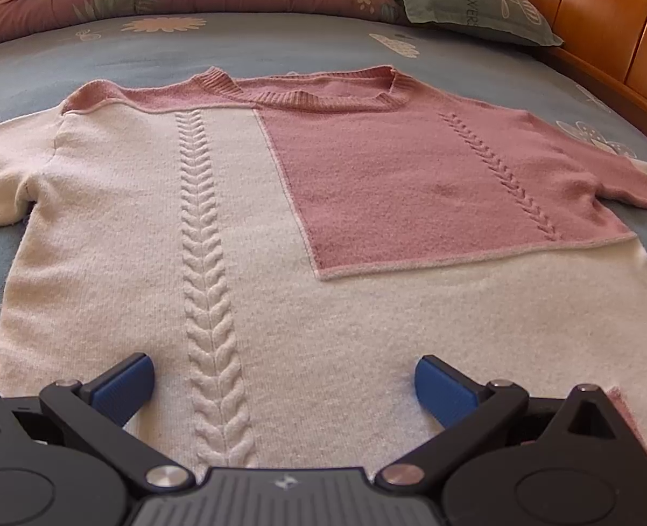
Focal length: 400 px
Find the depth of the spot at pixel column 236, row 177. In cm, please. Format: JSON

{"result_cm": 24.6}

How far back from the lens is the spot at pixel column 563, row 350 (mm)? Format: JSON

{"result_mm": 181}

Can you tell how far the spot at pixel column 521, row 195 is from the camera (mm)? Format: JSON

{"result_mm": 283}

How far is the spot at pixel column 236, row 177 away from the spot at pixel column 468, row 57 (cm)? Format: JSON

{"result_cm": 61.1}

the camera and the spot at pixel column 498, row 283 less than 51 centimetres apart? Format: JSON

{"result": true}

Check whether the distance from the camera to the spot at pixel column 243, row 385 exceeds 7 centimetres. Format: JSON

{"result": true}

